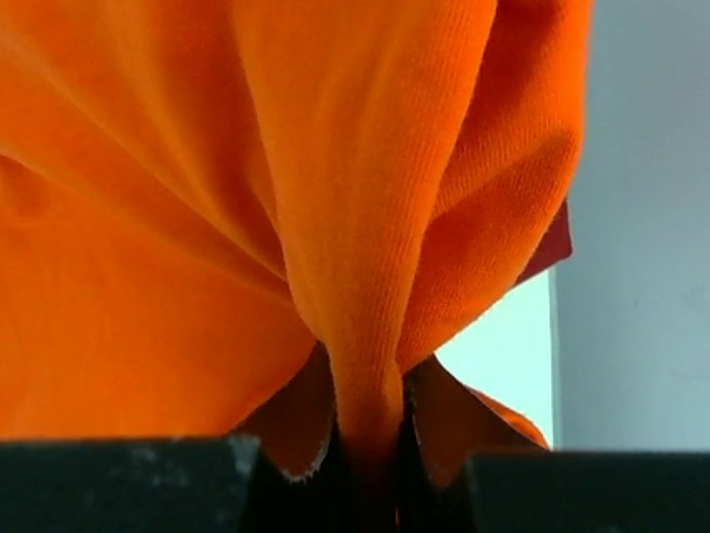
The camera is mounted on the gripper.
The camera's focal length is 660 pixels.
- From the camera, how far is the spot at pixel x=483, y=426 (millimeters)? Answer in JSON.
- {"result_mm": 86}
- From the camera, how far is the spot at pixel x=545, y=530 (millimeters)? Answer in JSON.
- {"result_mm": 32}
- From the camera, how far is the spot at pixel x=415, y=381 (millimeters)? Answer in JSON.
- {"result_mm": 104}
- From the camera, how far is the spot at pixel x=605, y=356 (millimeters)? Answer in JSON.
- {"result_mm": 439}
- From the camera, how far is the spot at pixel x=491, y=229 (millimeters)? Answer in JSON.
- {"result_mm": 101}
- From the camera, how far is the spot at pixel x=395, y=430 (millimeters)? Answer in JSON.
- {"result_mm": 89}
